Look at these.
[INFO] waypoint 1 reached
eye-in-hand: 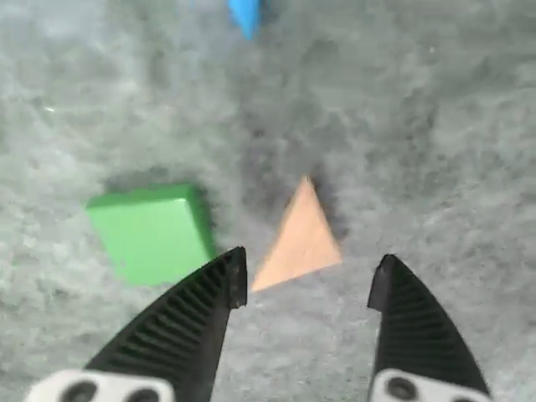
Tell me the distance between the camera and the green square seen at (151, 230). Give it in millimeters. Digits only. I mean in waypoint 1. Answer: 121
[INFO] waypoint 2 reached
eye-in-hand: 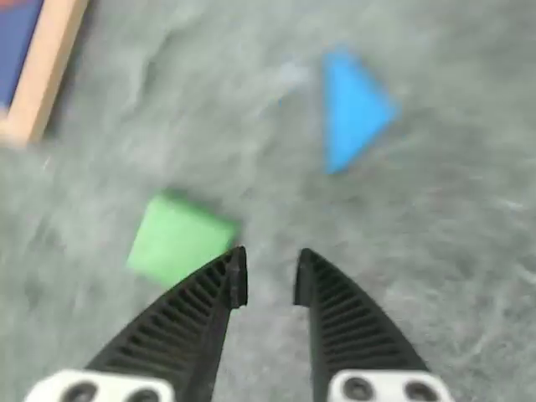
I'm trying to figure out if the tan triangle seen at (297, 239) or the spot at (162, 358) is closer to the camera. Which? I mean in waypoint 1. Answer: spot at (162, 358)
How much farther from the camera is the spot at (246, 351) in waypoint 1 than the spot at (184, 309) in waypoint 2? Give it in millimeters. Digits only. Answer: 72
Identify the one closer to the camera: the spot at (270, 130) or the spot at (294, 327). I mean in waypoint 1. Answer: spot at (270, 130)
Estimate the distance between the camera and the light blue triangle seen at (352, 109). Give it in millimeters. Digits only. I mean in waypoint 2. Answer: 149
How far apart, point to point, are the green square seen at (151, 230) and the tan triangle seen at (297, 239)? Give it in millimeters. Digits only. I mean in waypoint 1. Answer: 48
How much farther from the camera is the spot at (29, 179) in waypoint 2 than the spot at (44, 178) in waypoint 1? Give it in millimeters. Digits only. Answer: 31
